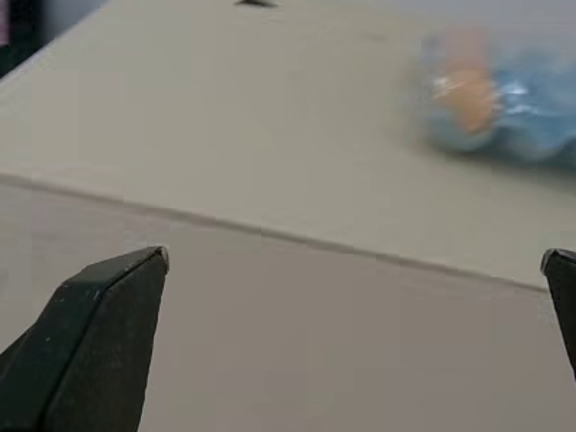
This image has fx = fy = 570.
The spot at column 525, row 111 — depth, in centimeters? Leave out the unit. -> 35.6
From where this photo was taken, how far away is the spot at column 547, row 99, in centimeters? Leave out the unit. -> 36.4
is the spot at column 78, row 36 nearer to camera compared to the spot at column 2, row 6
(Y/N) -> Y
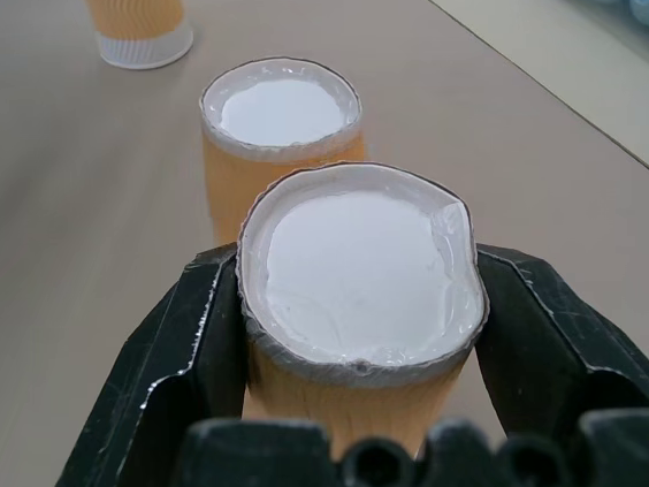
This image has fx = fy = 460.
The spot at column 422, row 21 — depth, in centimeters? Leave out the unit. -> 37.2
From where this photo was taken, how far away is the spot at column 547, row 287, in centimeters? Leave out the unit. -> 7.2
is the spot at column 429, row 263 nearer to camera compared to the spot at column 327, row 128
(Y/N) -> Y
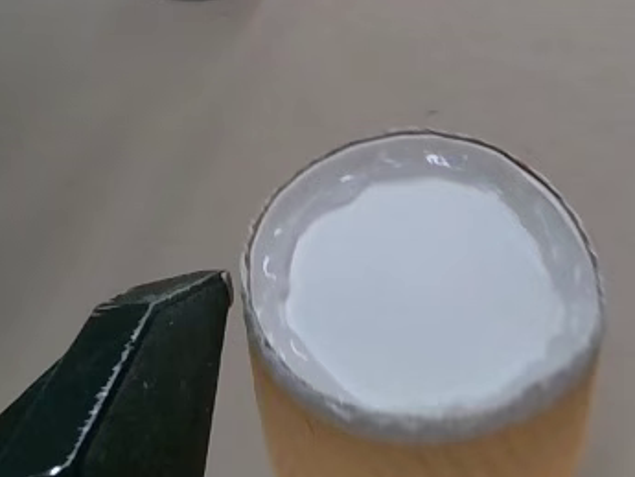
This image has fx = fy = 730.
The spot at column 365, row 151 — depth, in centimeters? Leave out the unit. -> 11.3
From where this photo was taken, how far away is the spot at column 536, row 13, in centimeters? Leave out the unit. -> 26.8
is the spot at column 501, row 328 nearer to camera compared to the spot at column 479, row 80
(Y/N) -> Y
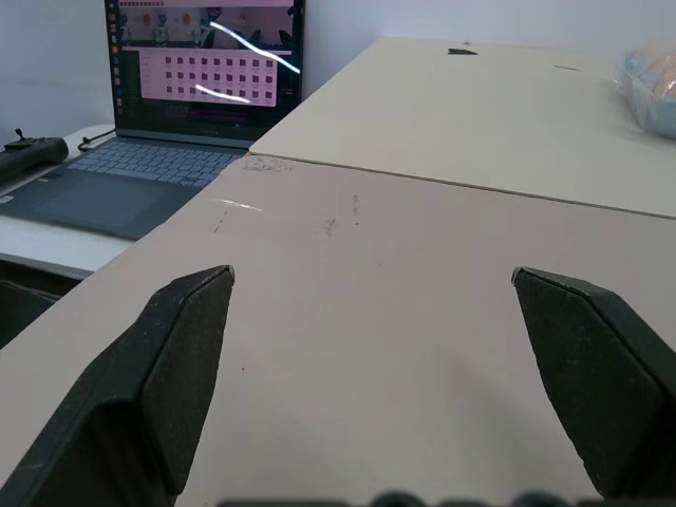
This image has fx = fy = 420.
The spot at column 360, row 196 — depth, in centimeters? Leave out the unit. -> 24.9
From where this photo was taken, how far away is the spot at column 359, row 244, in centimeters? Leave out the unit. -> 20.8
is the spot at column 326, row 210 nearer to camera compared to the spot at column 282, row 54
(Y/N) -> Y
